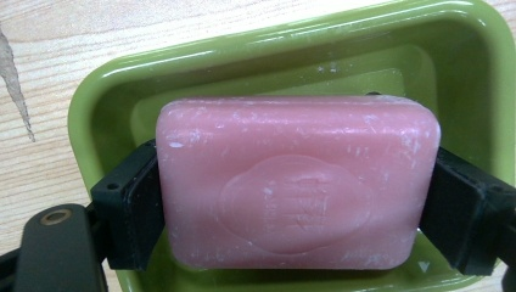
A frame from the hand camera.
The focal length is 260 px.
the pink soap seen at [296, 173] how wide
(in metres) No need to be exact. The true width of the pink soap seen at [296, 173] is 0.05 metres.
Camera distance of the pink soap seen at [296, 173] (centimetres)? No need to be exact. Seen from the camera, the pink soap seen at [296, 173] lies at a depth of 7 centimetres.
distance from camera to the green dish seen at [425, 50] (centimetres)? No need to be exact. Measured from the camera, the green dish seen at [425, 50] is 9 centimetres away.
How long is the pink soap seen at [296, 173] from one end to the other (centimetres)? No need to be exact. The span of the pink soap seen at [296, 173] along its longest direction is 7 centimetres.
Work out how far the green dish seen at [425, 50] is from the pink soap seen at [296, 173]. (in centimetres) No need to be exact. Taking depth into account, the green dish seen at [425, 50] and the pink soap seen at [296, 173] are 6 centimetres apart.
